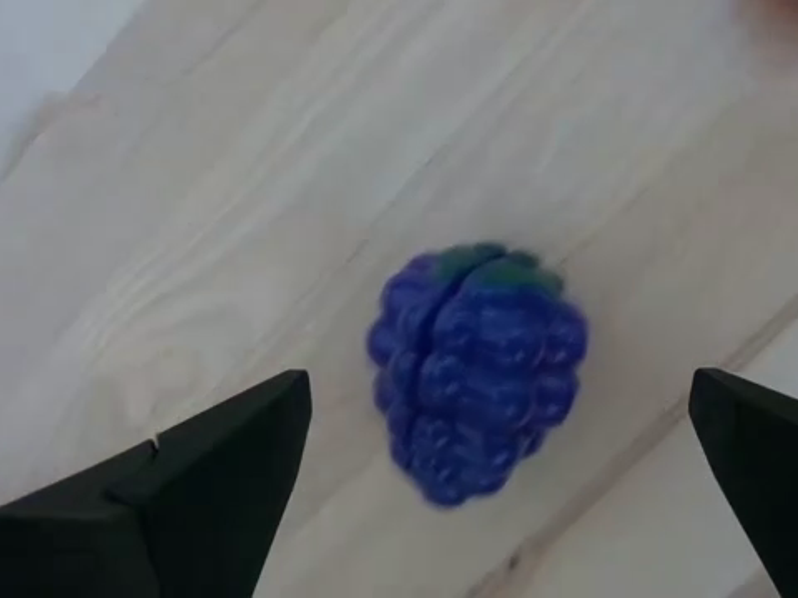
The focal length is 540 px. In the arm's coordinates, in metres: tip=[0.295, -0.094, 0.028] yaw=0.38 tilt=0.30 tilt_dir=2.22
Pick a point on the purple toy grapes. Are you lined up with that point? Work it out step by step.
Purple toy grapes: at (477, 394)
Going straight down, the gripper lands at: (506, 397)
Gap right in the picture ≈ -0.006 m
Gap up in the picture ≈ 0.001 m
Picture right, in the arm's axes = (cos(yaw), sin(yaw)) = (cos(0.38), sin(0.38)) = (0.929, 0.371)
Picture up, in the arm's axes = (-sin(yaw), cos(yaw)) = (-0.371, 0.929)
Move = gap right · picture right + gap up · picture up = -0.006 · (0.929, 0.371) + 0.001 · (-0.371, 0.929) = (-0.006, -0.001) m
Goal = tip + move = (0.295, -0.094) + (-0.006, -0.001) = (0.289, -0.095) m
Distance to move = √((-0.006)² + (-0.001)²) = 0.006 m
Lined up (within 0.02 m)? 0.006 < 0.02, so yes
